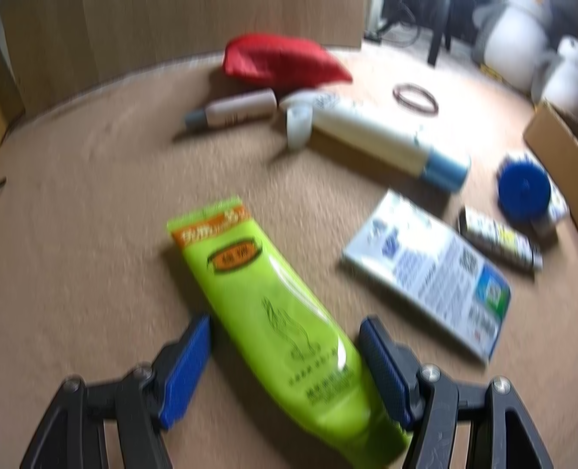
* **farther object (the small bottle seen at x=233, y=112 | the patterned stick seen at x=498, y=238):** the small bottle
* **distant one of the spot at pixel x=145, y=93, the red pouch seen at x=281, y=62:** the spot at pixel x=145, y=93
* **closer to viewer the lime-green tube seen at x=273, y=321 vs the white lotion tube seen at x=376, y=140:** the lime-green tube
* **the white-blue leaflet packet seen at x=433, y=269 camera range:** 0.127 meters
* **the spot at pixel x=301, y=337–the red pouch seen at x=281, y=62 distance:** 0.197 meters
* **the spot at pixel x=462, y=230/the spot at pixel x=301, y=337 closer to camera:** the spot at pixel x=301, y=337
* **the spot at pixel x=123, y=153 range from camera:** 0.182 meters
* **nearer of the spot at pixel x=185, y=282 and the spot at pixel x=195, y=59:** the spot at pixel x=185, y=282
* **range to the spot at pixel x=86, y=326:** 0.113 meters
